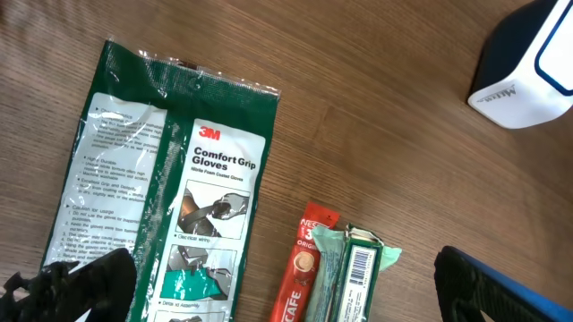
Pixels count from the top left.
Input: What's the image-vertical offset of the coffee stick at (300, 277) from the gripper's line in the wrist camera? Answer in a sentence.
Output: Viewed through the wrist-mounted camera, the coffee stick at (300, 277) is displaced vertically from the gripper's boresight by 12.7 cm down.
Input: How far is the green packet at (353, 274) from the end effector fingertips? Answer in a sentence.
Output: Distance from the claw tips to the green packet at (353, 274) is estimated at 12.3 cm.
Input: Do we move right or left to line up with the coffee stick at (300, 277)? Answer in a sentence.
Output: To bring the tool in line with the coffee stick at (300, 277), nudge it right.
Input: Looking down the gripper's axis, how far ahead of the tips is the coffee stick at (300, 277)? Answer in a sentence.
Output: The coffee stick at (300, 277) lies ahead of the gripper tips, along the gripper axis, by 10.9 cm.
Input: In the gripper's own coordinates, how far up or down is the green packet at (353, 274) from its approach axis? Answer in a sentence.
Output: In the gripper's own frame, the vertical correction needed to align with the green packet at (353, 274) is 8.6 cm down.
